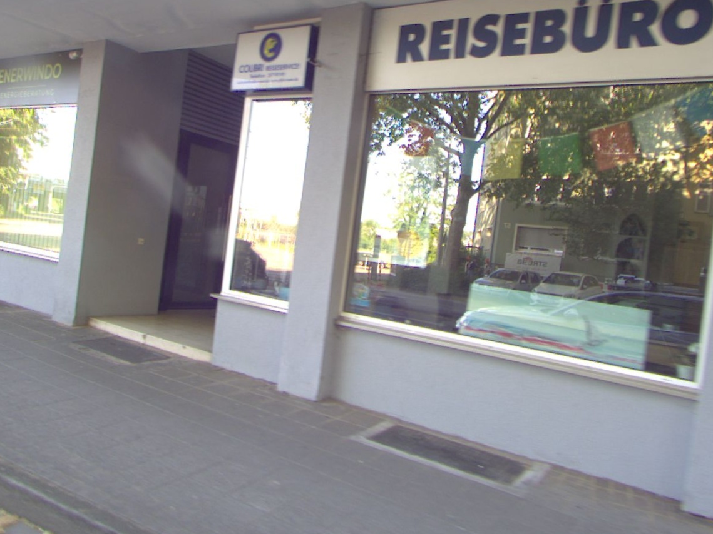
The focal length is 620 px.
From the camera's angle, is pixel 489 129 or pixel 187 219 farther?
pixel 187 219

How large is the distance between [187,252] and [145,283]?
3.54 ft

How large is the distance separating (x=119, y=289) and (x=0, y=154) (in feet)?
12.3

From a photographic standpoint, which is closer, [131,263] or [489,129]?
[489,129]

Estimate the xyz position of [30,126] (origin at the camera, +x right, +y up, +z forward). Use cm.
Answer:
(-480, 199, 864)

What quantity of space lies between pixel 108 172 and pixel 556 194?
681cm

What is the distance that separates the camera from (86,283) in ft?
22.3

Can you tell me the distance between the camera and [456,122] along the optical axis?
21.3ft

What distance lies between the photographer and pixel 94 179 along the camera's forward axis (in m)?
6.76

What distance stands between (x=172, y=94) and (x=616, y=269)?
6615 mm

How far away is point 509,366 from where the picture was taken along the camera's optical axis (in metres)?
4.46

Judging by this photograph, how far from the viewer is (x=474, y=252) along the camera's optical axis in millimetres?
9152

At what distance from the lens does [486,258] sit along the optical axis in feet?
31.2

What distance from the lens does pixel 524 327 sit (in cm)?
459

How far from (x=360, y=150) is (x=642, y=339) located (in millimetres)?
2461

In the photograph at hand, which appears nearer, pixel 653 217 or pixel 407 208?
pixel 407 208

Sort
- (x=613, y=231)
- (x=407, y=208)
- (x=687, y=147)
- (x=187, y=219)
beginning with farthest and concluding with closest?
(x=613, y=231) > (x=187, y=219) > (x=407, y=208) > (x=687, y=147)

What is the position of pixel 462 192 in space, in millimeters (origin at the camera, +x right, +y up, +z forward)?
(1427, 979, 8540)

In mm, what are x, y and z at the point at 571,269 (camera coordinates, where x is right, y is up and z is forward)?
(3411, -30, 10281)

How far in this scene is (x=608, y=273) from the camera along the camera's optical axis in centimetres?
974

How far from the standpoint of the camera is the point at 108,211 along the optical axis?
697 cm

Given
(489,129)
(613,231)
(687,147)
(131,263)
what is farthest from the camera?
(613,231)

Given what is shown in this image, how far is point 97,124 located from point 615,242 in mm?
7253
